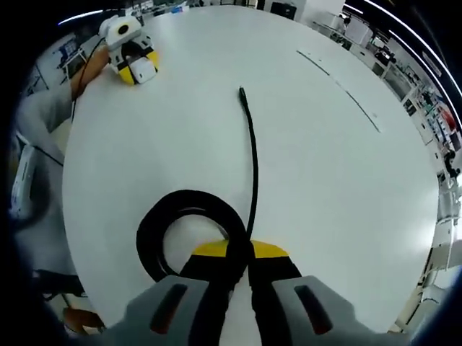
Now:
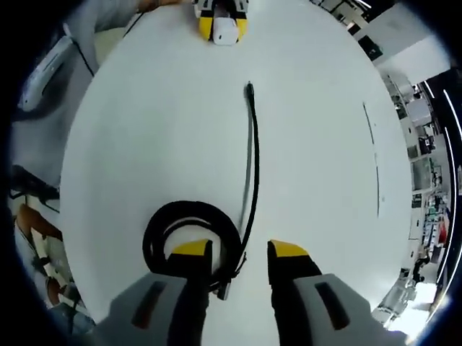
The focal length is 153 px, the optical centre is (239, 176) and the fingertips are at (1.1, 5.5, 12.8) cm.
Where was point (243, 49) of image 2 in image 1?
[167, 73]
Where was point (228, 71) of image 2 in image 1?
[161, 96]
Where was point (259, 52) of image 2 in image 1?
[182, 68]
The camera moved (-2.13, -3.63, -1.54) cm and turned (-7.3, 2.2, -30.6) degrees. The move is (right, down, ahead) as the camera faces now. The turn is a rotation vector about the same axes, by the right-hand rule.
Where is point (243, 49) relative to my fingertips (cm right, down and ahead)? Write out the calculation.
Same point in image 1: (167, 73)
Lens distortion: too large to triangulate
Depth by eye ≈ 18.3 cm
Right of the camera ≈ 0.6 cm
Down from the camera ≈ -20.5 cm
From the fingertips = (right, down, depth) − fingertips = (0.6, -20.5, 18.3) − (1.1, 5.5, 12.8) = (-0.5, -26.0, 5.5) cm
If I closed now, would that point be between the fingertips? no
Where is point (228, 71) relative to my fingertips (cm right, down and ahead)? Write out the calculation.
Same point in image 1: (161, 96)
Lens distortion: too large to triangulate
Depth by eye ≈ 16.8 cm
Right of the camera ≈ -1.5 cm
Down from the camera ≈ -14.0 cm
From the fingertips = (right, down, depth) − fingertips = (-1.5, -14.0, 16.8) − (1.1, 5.5, 12.8) = (-2.6, -19.5, 4.0) cm
If I closed now, would that point be between the fingertips? no
